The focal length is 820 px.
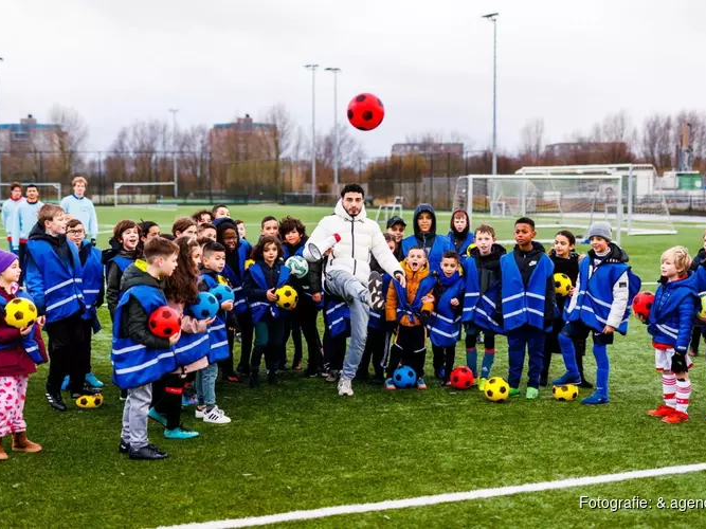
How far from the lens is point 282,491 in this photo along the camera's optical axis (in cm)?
549

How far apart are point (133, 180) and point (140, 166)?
226cm

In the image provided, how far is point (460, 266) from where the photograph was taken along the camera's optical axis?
850 centimetres

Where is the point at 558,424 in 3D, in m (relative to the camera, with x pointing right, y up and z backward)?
(1.77, -1.39, -7.10)

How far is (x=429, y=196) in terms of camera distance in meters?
61.5

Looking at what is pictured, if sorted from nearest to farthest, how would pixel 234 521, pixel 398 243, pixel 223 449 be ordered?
pixel 234 521 < pixel 223 449 < pixel 398 243

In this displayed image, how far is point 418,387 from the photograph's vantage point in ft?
27.7

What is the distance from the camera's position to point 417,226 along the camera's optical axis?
9.22 meters

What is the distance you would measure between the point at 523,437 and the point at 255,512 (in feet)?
8.47

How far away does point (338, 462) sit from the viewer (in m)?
6.08

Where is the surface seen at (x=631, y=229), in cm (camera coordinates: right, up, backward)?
(1080, 138, -3196)

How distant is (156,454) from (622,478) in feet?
11.1

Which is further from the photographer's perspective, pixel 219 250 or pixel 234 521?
pixel 219 250

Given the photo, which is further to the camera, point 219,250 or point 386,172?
point 386,172

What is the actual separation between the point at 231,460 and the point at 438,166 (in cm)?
5956

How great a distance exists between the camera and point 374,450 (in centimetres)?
641

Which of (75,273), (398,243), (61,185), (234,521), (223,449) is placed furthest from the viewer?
(61,185)

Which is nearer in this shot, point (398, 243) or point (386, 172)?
point (398, 243)

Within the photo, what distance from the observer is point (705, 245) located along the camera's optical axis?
7408 mm

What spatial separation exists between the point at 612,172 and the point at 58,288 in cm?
3055

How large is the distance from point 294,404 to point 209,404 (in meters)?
0.92

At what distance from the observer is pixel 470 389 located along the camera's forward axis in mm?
8411

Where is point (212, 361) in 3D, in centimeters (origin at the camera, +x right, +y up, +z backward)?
(-122, -84, -709)
